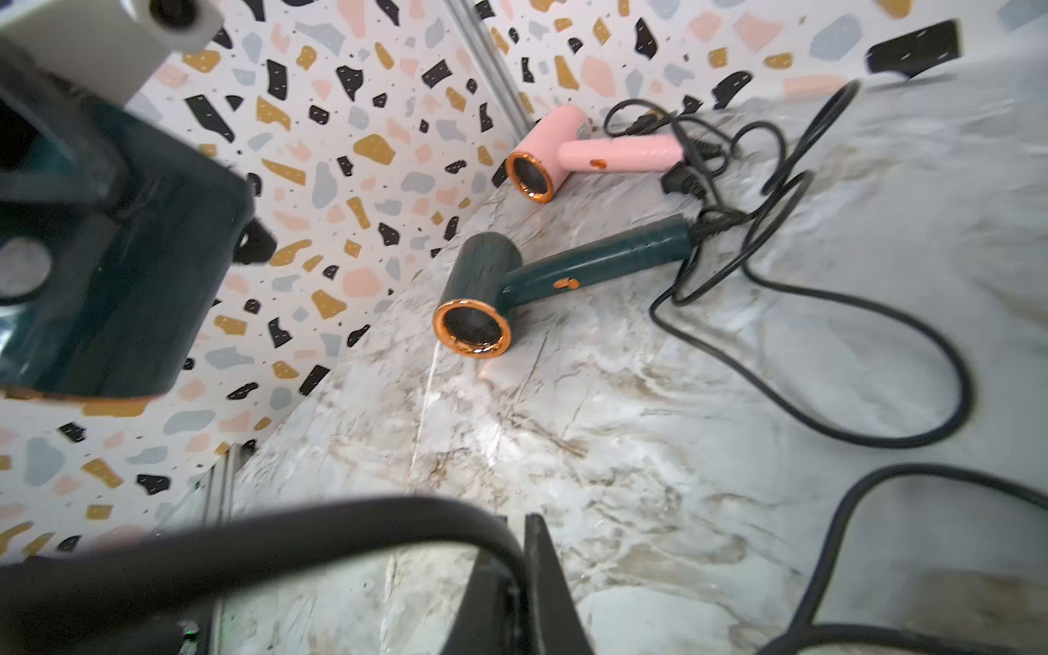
<question>Actual length of the handle located at x=656, y=244, please. (Unit: mm) Just the number.</question>
<answer>162</answer>
<question>Determine whether the pink hair dryer located at x=558, y=148 or the handle located at x=656, y=244 is closer to the camera.</question>
<answer>handle</answer>
<question>distance from the handle located at x=656, y=244 to the pink hair dryer located at x=558, y=148 (mm)? Just the number.</question>
<answer>243</answer>
